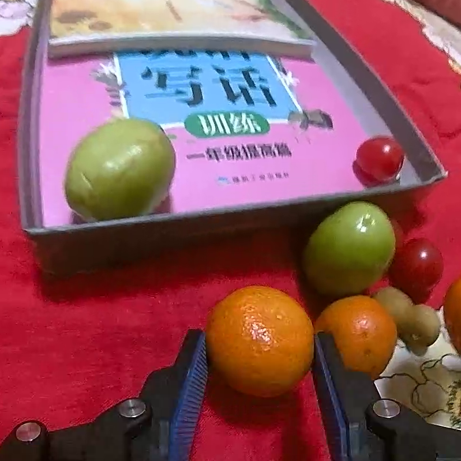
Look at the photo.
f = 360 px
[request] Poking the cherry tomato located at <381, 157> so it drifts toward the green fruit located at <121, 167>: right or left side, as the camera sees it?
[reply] Right.
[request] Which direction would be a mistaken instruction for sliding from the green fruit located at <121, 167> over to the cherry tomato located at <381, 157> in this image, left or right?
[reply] Left.
